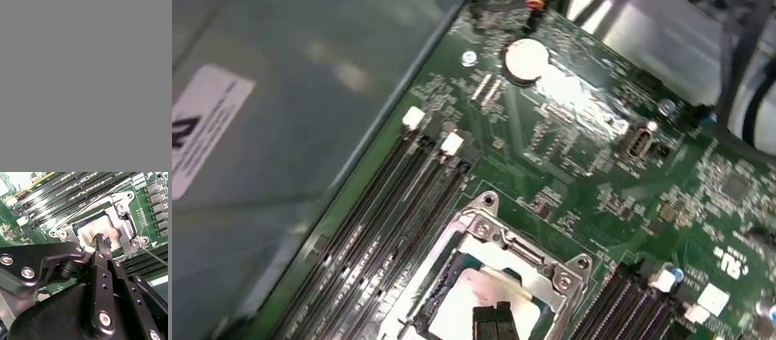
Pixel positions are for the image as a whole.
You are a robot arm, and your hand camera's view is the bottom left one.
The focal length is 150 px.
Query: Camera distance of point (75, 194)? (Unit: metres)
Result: 0.15 metres from the camera.
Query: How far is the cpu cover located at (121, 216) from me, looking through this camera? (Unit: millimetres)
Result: 161 millimetres, roughly.
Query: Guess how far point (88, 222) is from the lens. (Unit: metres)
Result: Roughly 0.16 metres.
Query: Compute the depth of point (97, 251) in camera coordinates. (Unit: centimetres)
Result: The camera is 12 centimetres from point (97, 251).
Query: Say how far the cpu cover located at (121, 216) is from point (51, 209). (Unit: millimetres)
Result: It's about 76 millimetres.
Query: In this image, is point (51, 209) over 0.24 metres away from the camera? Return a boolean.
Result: false
